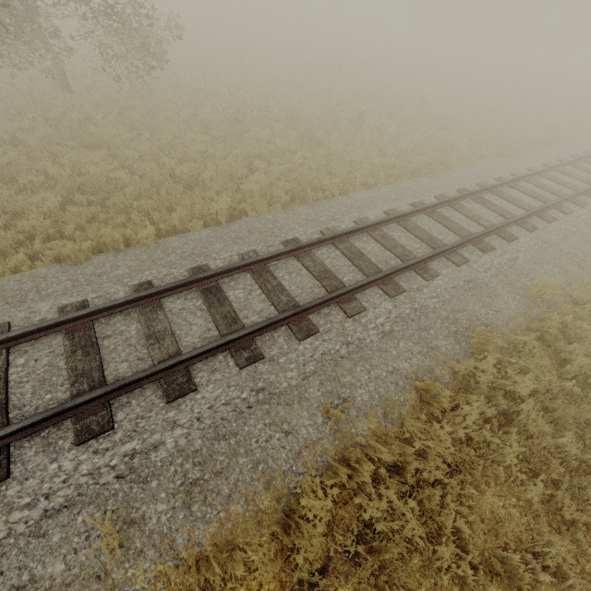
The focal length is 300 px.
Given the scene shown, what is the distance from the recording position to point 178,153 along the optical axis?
33.2 ft

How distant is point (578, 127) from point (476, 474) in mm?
21857

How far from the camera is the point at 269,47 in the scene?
85.3 ft

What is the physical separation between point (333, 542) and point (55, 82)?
19825 mm

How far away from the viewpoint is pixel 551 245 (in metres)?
8.06

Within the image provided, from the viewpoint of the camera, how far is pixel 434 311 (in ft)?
19.5

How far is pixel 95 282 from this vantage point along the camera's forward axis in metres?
5.67

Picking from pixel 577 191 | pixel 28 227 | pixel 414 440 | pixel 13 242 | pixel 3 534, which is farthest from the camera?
pixel 577 191

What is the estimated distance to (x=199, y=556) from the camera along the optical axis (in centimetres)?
333

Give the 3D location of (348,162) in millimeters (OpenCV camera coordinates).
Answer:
(1939, -4838, 10789)

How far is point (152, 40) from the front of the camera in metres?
11.2

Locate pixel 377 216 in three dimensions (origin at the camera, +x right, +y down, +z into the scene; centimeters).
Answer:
(221, -213, 798)

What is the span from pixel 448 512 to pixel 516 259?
20.6 ft

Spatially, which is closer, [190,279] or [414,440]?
[414,440]

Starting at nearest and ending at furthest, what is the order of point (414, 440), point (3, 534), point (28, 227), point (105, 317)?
point (3, 534) < point (414, 440) < point (105, 317) < point (28, 227)

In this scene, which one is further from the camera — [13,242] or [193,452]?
[13,242]

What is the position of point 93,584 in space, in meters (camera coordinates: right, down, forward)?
(-2.03, 2.91, 2.97)

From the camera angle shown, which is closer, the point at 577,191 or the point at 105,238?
the point at 105,238

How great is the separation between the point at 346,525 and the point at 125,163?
36.7ft

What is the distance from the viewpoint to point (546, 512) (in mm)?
4215

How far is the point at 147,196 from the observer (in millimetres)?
8531
